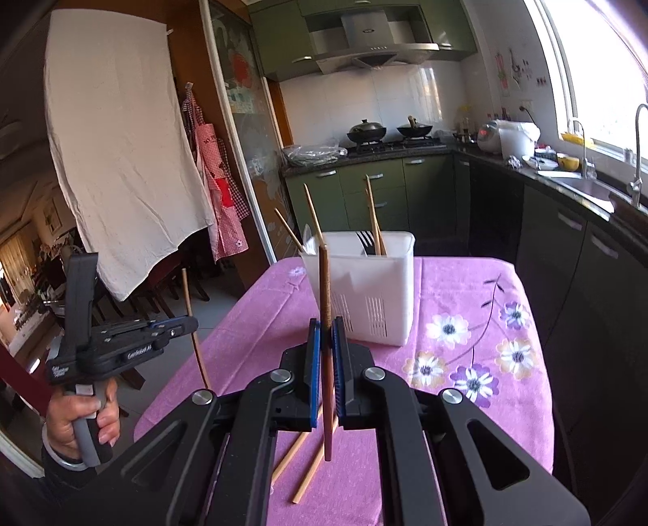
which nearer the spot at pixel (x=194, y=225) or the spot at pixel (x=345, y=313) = spot at pixel (x=345, y=313)
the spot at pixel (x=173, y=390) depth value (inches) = 13.7
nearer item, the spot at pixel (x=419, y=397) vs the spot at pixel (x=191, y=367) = spot at pixel (x=419, y=397)
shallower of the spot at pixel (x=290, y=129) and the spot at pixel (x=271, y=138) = spot at pixel (x=271, y=138)
